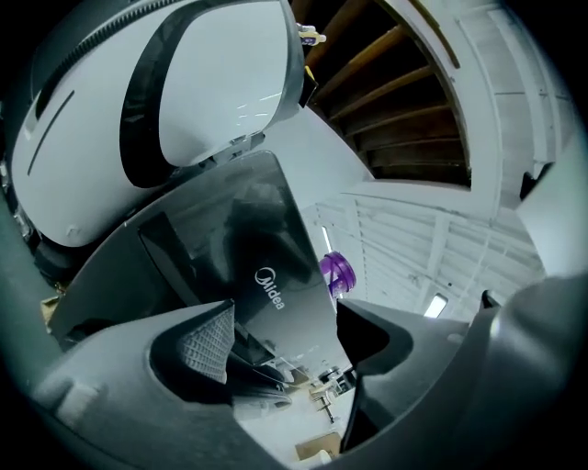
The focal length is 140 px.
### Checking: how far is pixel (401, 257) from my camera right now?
Roughly 213.4 centimeters from the viewpoint.

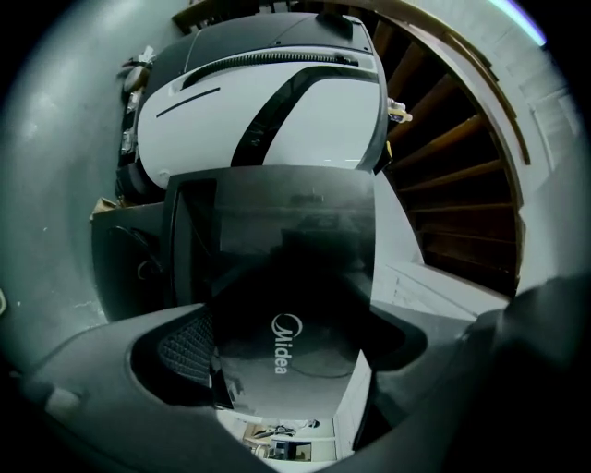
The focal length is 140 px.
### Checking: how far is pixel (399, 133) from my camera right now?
Roughly 96.0 centimeters from the viewpoint.

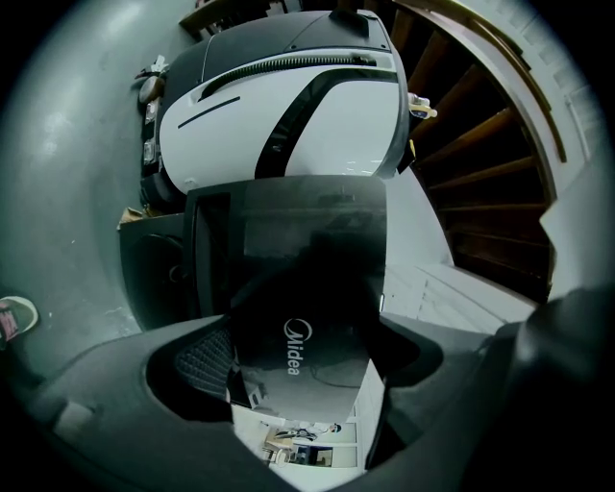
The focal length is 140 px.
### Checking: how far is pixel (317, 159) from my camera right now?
Roughly 37.0 centimeters from the viewpoint.

